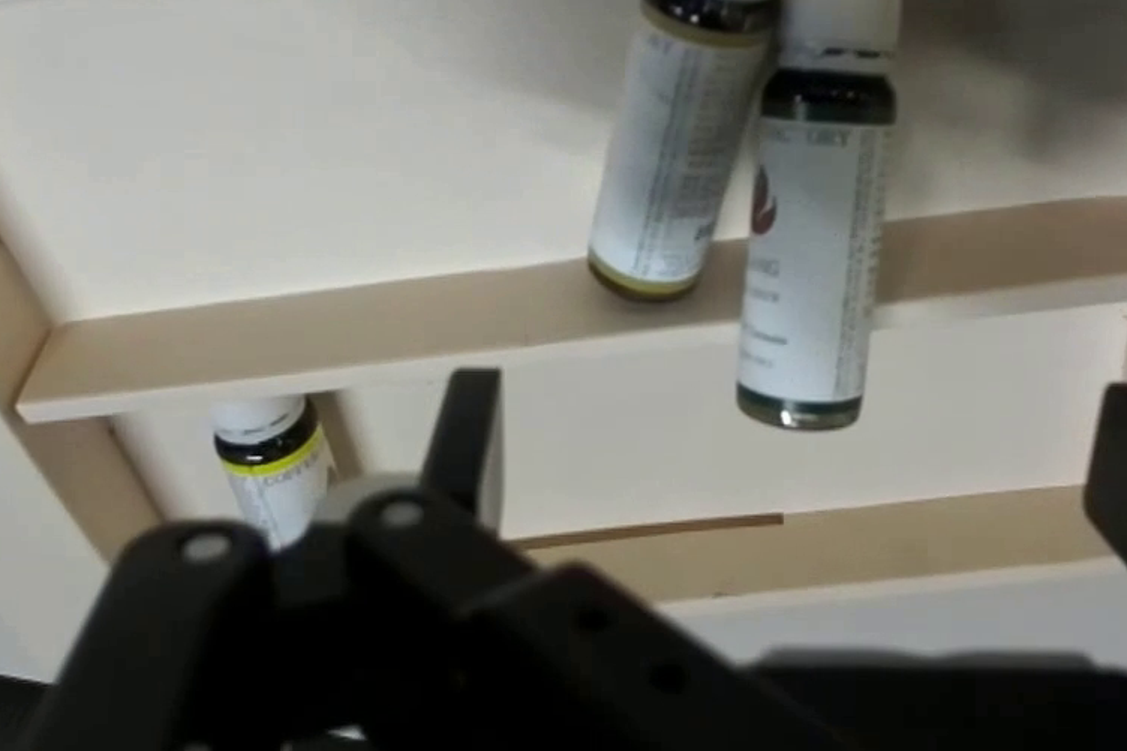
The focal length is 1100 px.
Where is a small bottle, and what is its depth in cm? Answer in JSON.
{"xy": [708, 5], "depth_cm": 18.1}
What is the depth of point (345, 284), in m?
0.243
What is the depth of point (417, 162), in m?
0.224
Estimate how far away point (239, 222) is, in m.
0.233
